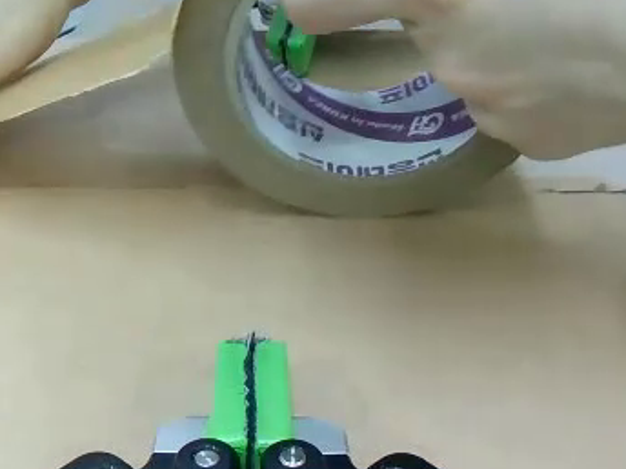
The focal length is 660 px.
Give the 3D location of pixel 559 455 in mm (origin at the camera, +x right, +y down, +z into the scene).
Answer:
(64, 57, 157)

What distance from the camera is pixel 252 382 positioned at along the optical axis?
13.2 centimetres

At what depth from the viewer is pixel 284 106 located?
0.218 metres

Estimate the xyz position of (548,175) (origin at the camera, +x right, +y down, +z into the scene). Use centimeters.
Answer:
(8.7, -2.1, 23.4)

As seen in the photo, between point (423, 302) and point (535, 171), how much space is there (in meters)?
0.077

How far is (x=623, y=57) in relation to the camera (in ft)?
0.417

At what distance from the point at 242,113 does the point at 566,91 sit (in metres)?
0.097

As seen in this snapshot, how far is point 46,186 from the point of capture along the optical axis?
23.2 centimetres

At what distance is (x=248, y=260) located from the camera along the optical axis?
0.673 feet

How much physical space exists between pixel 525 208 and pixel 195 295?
11.4cm

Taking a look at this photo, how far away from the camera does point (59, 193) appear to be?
0.753ft

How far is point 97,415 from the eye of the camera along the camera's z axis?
164 millimetres

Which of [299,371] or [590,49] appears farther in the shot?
[299,371]

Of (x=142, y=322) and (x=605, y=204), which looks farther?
(x=605, y=204)

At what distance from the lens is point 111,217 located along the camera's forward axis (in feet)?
0.719

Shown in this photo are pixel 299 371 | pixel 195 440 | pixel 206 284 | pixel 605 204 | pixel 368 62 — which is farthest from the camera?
pixel 368 62

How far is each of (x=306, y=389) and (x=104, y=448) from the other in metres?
0.054

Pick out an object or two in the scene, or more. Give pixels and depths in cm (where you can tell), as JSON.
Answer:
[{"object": "tape roll", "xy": [241, 88], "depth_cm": 19.2}, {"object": "purple band", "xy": [363, 122]}]
